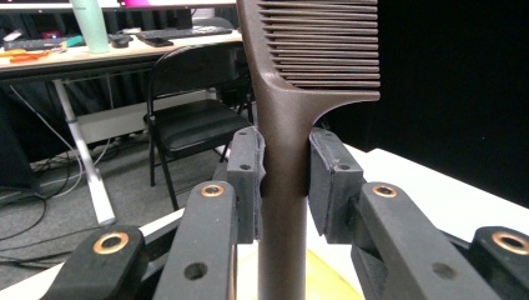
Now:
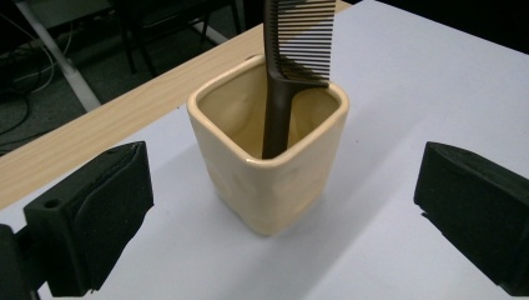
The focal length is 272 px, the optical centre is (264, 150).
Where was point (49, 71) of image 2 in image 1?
[75, 179]
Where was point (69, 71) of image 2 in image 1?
[93, 180]
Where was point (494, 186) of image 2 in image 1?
on the gripper
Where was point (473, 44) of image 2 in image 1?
[487, 200]
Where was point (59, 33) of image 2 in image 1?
[96, 145]
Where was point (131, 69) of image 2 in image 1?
[151, 182]
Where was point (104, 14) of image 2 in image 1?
[139, 132]
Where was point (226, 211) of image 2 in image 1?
out of view
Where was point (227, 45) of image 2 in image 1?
hidden
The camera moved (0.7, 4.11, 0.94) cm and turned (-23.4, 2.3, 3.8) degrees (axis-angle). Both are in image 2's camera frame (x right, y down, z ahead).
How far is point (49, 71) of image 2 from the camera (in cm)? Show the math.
Same point in image 1: (75, 179)
Lens distortion: small
With the camera's turn undone = (75, 179) rotated by (23.4, -2.3, -3.8) degrees = (50, 79)
Parallax in y = 79 - 71 = 8 px, too small to triangulate
Estimated depth ~ 143.4 cm
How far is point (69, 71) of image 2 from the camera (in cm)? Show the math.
Same point in image 1: (93, 180)
Lens distortion: small
With the camera's turn undone = (93, 180) rotated by (23.4, -2.3, -3.8) degrees = (70, 78)
Parallax in y = 78 - 71 = 7 px, too small to triangulate
Estimated depth ~ 133.7 cm
